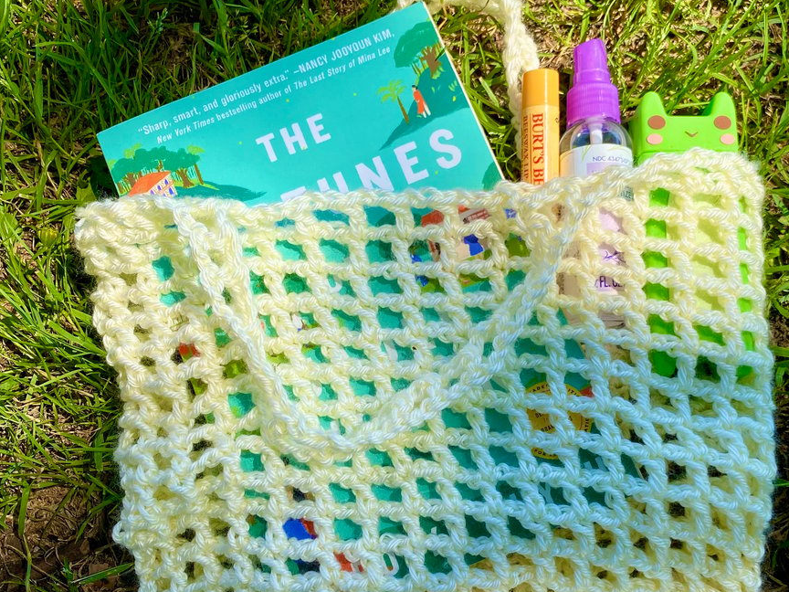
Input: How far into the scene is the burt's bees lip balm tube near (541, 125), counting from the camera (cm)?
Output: About 37.4 cm.
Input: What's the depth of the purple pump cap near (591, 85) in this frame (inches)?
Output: About 14.7 in.
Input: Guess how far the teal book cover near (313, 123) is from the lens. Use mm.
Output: About 379 mm.
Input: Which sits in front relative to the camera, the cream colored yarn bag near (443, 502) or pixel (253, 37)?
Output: The cream colored yarn bag near (443, 502).
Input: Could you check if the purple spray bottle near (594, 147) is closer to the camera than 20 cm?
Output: Nope.
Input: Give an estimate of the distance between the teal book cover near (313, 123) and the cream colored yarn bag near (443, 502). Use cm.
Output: About 16.1 cm.
